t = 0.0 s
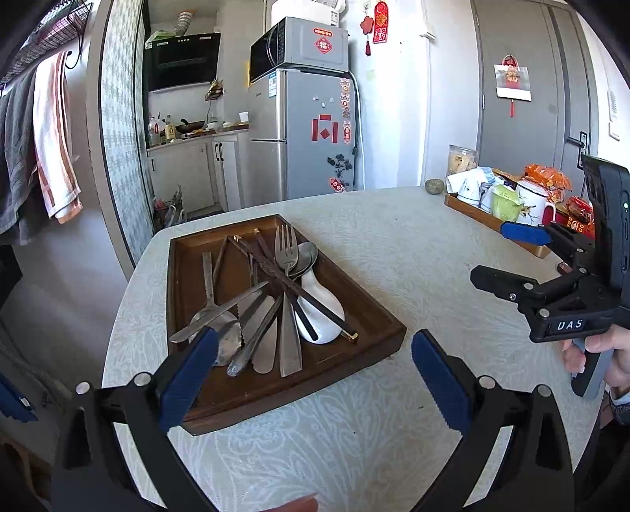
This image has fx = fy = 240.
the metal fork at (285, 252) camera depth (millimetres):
279
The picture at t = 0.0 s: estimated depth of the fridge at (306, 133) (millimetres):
903
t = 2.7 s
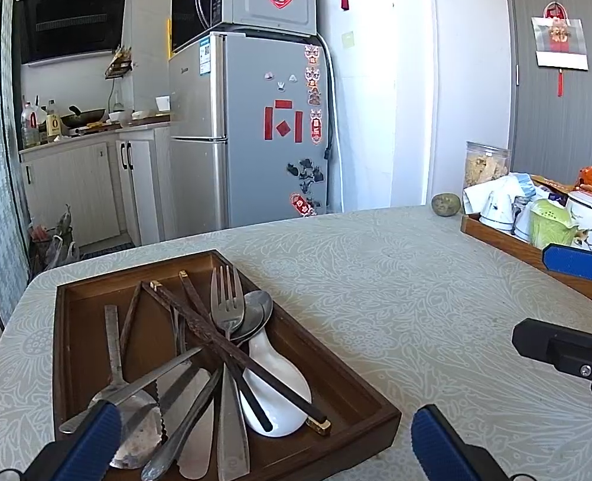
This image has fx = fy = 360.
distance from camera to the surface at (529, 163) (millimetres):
1404
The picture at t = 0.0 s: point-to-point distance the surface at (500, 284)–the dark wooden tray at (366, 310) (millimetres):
116
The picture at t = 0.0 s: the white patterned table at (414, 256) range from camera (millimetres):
320
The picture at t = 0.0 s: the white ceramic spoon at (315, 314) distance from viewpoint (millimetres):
188
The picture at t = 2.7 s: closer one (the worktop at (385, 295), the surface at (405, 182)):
worktop at (385, 295)
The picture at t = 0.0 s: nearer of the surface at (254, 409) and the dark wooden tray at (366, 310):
surface at (254, 409)
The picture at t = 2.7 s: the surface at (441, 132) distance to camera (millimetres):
1108
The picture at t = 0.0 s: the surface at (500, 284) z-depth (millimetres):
125
